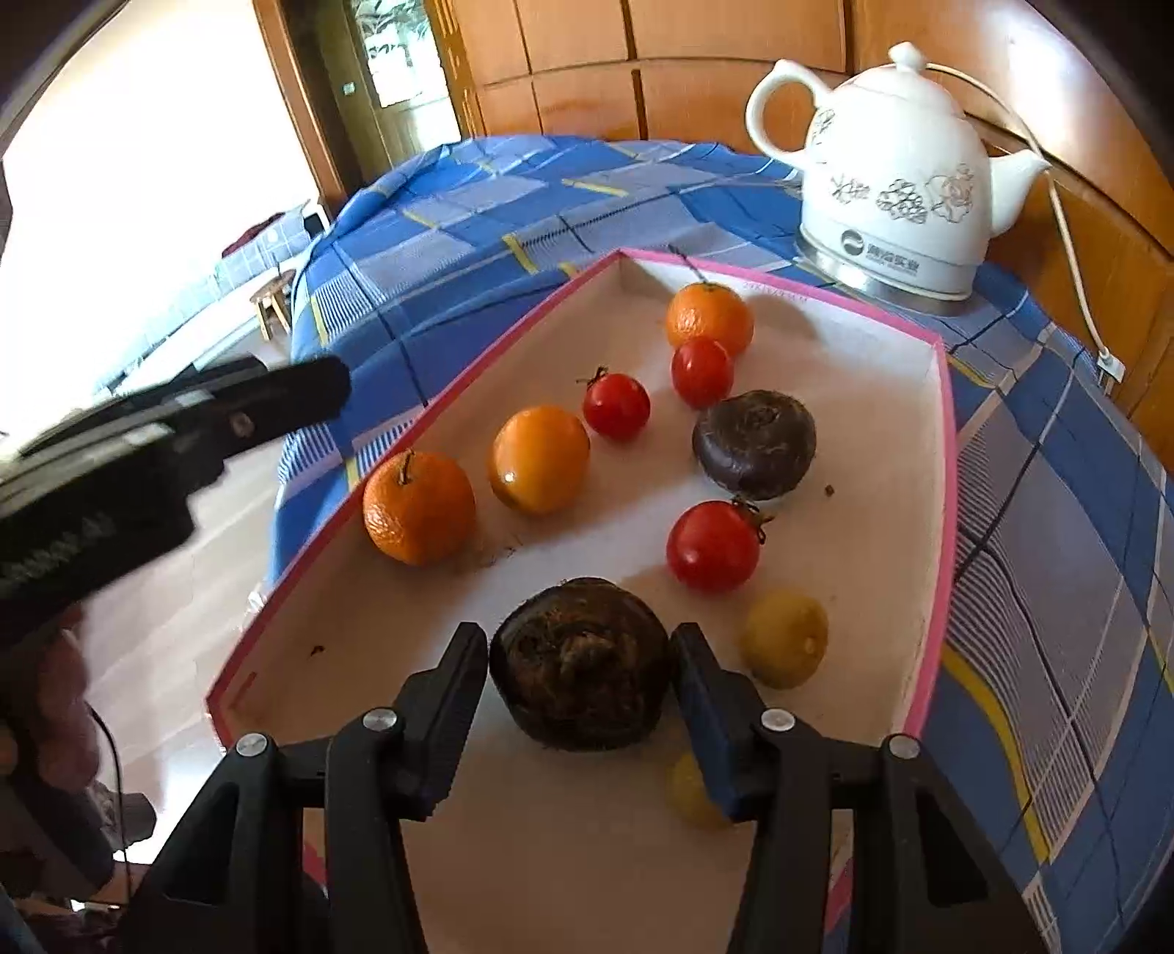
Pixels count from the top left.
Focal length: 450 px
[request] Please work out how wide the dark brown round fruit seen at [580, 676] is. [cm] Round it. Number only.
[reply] 4
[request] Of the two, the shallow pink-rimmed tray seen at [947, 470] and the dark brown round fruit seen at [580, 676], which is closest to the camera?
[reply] dark brown round fruit
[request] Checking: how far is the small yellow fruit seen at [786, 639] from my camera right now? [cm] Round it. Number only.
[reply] 10
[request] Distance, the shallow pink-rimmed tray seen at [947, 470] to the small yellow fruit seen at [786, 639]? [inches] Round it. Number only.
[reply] 4
